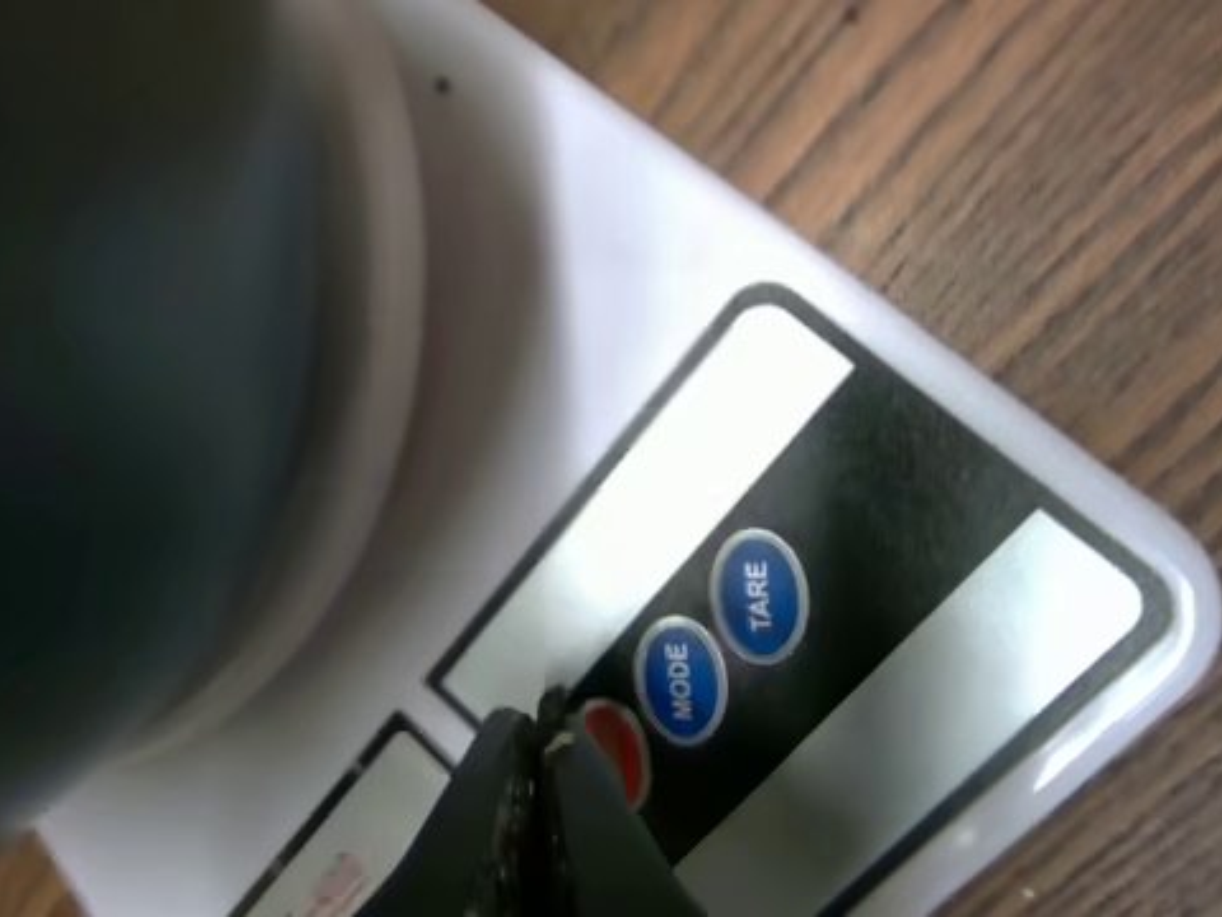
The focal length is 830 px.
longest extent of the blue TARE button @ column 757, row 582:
1.6 cm
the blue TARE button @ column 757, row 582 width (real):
1.1 cm
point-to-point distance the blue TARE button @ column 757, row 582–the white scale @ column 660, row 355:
2.9 cm
